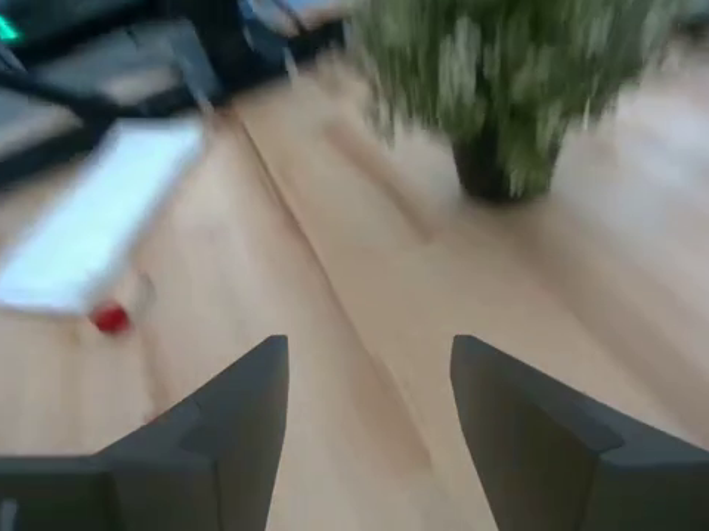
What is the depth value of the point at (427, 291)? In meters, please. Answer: 0.316
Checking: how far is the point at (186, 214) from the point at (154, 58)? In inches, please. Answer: 15.7
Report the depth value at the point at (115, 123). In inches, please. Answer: 21.4
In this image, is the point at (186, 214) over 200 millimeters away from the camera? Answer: yes
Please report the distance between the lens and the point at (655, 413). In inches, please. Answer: 9.4
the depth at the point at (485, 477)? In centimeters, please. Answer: 9.0
